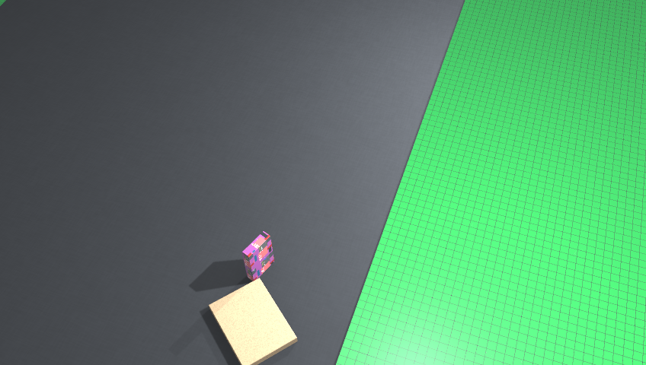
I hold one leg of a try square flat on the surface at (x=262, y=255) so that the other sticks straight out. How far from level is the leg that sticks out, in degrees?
0 deg
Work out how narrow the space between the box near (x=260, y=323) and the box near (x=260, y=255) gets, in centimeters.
0.5 cm
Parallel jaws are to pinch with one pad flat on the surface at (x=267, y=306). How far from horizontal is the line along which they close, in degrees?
90 deg
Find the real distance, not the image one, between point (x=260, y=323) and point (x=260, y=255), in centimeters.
11.6 cm
